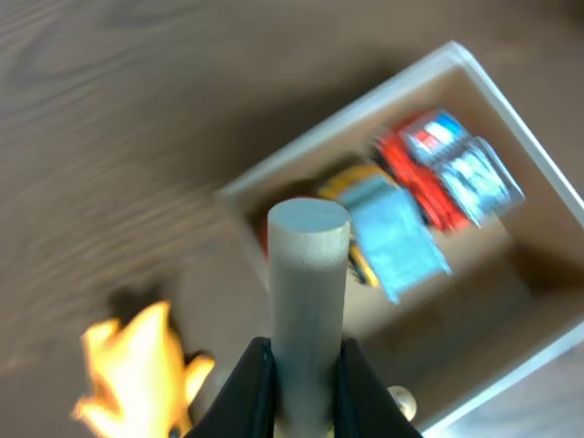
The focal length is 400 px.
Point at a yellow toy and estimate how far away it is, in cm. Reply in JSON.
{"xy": [146, 385], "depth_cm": 27.5}
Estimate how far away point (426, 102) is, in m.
0.293
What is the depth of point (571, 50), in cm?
35.9
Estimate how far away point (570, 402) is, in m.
0.314
